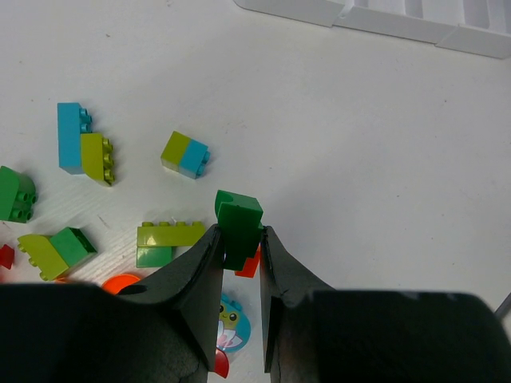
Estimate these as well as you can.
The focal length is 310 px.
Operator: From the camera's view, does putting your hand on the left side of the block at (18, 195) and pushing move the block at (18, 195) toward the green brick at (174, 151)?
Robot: yes
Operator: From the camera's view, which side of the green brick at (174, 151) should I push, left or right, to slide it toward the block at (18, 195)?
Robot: right
